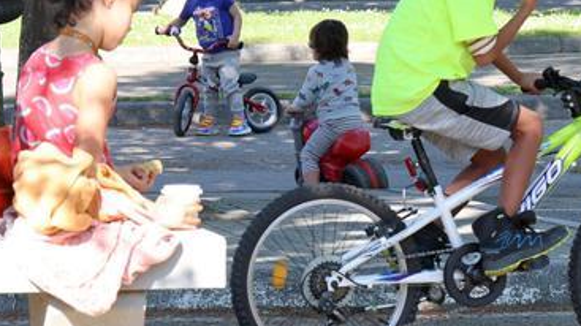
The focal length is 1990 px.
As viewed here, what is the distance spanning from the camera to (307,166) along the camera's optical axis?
10076 mm

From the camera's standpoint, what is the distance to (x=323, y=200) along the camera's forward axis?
275 inches

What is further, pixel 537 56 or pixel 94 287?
pixel 537 56

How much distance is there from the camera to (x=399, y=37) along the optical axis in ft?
23.8

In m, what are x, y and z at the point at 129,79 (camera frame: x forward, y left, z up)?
(17.40, 1.41, 0.73)

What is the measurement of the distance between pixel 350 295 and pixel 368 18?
16.0 meters

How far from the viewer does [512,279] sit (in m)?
8.35

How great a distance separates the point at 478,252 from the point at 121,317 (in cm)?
197

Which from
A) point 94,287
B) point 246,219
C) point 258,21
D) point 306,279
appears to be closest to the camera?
point 94,287

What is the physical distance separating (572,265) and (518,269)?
19 centimetres

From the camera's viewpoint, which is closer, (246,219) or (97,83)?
(97,83)

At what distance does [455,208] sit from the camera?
7.23m

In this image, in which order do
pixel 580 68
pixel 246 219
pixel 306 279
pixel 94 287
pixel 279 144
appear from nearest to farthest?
pixel 94 287 < pixel 306 279 < pixel 246 219 < pixel 279 144 < pixel 580 68

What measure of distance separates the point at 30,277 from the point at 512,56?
14092 millimetres

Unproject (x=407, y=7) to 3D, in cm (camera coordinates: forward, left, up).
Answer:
(720, -42, 56)

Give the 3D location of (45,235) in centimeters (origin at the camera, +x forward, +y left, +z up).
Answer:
(557, 69, -20)

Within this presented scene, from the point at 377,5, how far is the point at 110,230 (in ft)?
74.1

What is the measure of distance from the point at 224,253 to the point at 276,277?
128 centimetres

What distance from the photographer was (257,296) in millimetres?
7048

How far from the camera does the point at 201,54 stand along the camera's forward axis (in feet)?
47.2

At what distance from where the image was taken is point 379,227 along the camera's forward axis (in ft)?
23.4

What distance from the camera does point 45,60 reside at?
5.82 metres

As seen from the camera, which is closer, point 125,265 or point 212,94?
point 125,265
